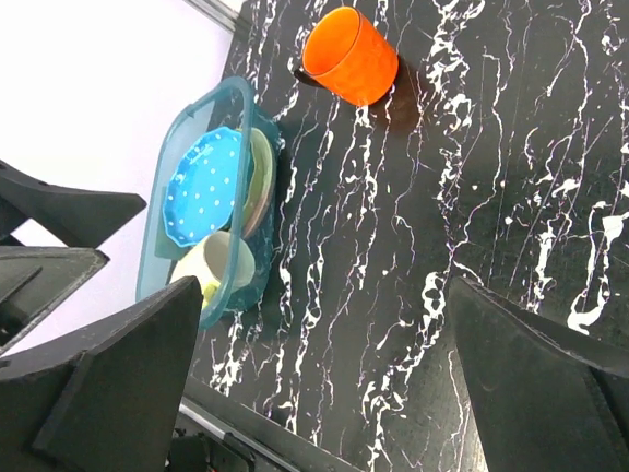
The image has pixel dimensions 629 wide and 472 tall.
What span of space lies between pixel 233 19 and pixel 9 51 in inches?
16.32

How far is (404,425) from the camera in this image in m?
0.395

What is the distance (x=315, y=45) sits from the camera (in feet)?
1.691

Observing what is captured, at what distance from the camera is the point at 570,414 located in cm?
7.4

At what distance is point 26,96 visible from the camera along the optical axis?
0.673 m

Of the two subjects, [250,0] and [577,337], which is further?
[250,0]

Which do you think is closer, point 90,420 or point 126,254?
point 90,420

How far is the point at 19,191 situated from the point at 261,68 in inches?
19.87

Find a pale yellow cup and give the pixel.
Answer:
[217,262]

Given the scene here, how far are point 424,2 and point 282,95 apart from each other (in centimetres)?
25.5

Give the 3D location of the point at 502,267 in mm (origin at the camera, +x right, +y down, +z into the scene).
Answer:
(165, 27, 367)

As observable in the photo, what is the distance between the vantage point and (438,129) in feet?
1.478

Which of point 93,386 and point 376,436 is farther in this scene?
point 376,436

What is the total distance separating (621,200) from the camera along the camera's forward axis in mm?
315

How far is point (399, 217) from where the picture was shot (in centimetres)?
45.7

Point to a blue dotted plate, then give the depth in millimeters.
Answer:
(206,184), 682 millimeters

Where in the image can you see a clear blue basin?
[210, 118]

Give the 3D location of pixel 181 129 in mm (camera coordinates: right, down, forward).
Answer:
(-228, -183, 740)

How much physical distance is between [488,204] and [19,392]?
0.389 m

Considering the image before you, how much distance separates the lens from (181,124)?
73.3 cm
